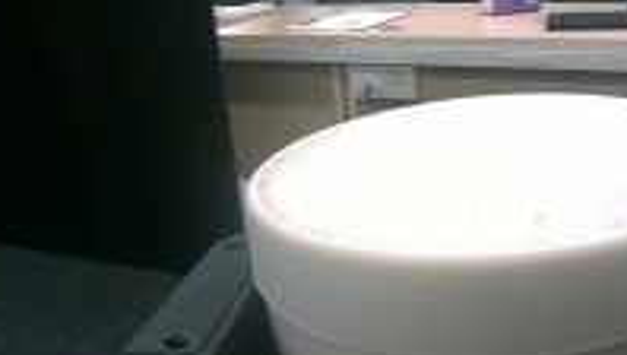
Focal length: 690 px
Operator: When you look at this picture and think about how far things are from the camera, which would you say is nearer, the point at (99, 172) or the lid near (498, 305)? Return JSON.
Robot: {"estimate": "lid near (498, 305)"}
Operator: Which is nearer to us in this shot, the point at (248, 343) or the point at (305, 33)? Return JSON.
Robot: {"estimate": "point at (248, 343)"}
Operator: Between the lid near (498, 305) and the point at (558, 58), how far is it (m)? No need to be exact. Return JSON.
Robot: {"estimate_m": 1.5}
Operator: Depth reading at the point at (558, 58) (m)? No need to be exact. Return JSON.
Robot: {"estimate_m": 1.4}
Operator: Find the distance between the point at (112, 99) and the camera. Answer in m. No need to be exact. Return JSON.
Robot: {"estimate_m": 1.6}
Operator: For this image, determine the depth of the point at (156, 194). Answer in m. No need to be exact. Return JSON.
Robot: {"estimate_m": 1.7}
